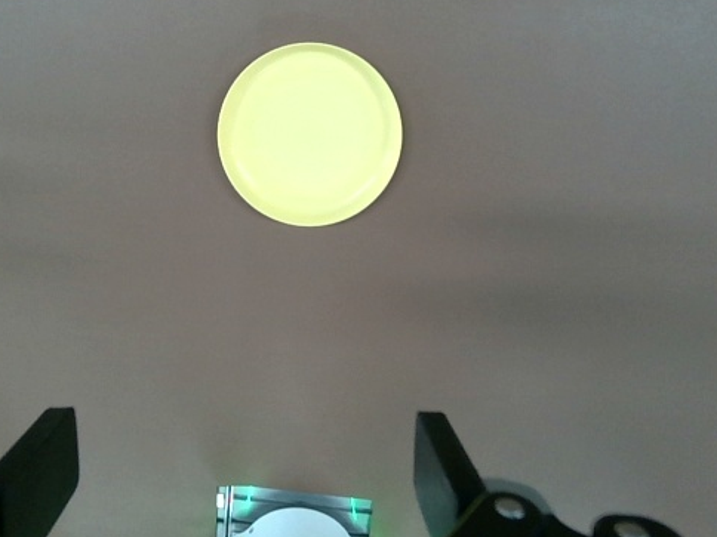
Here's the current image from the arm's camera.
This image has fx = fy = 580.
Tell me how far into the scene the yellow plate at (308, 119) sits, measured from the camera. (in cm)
Looks like 58.2 centimetres.
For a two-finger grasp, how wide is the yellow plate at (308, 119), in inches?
That'd be about 7.2 inches.
